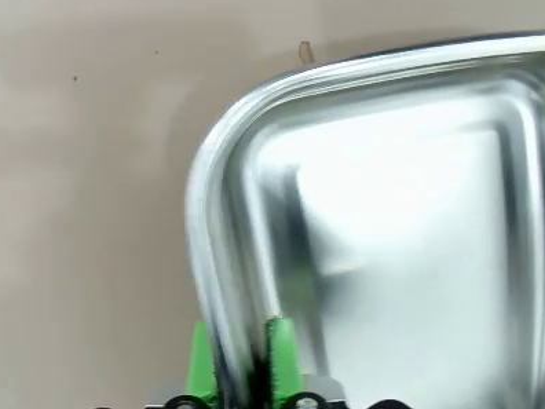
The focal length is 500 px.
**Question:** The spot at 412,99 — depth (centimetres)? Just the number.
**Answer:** 14.9

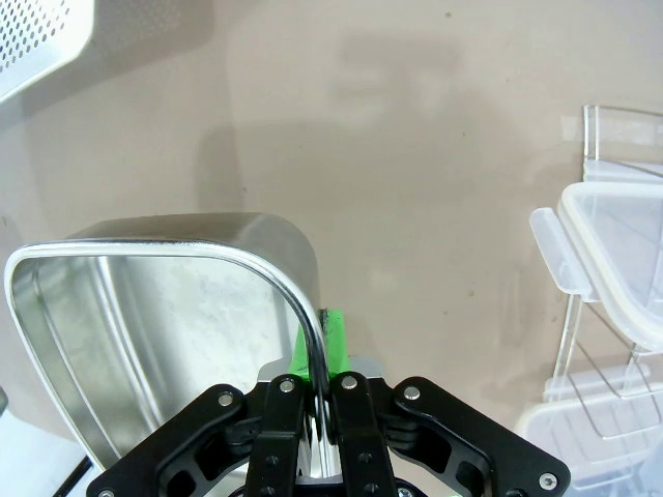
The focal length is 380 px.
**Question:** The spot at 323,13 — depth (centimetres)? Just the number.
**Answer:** 22.8

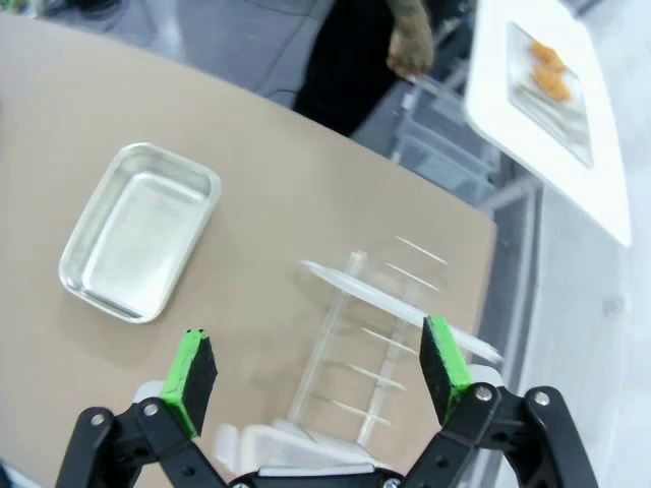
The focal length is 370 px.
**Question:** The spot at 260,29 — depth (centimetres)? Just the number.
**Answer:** 184.4

